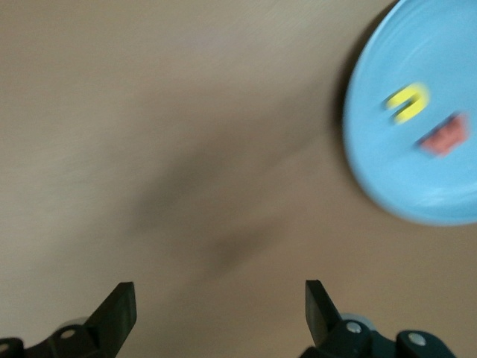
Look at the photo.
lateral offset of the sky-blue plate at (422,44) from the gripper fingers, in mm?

150 millimeters to the right.

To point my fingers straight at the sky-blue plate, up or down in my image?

Up.

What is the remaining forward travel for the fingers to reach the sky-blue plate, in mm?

70 millimeters.

